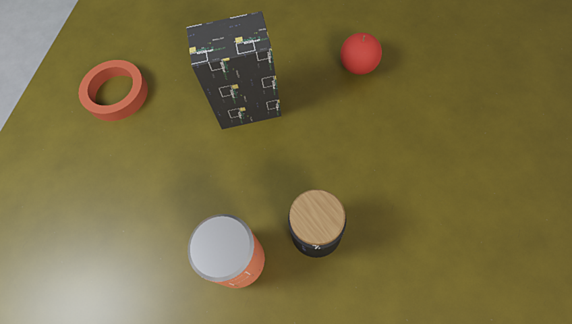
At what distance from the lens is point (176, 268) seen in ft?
1.635

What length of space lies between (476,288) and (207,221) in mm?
351

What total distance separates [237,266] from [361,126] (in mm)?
298

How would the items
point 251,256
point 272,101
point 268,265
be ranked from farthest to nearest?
point 272,101, point 268,265, point 251,256

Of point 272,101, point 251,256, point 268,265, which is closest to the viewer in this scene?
point 251,256

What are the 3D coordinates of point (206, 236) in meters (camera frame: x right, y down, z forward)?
(-0.088, 0.083, 0.402)

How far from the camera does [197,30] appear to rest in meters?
0.452

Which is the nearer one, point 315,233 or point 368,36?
point 315,233

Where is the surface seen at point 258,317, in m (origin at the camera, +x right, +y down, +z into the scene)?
(-0.035, 0.201, 0.468)

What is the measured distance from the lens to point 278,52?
63.1 centimetres

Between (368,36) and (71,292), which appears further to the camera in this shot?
(368,36)

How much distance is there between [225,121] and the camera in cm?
55.9

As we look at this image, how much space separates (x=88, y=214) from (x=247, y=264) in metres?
0.292

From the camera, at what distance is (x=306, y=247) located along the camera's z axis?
1.401 feet

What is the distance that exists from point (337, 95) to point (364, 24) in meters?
0.156

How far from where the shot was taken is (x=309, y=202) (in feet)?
1.385

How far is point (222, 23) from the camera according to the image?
45.4cm

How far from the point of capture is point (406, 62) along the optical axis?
1.990 ft

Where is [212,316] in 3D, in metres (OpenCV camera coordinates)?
(-0.096, 0.201, 0.472)

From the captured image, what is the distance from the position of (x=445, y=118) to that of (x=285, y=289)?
352 mm

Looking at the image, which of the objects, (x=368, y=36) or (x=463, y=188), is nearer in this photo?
(x=463, y=188)

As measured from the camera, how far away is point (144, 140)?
0.580m

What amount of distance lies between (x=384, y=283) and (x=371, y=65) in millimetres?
322
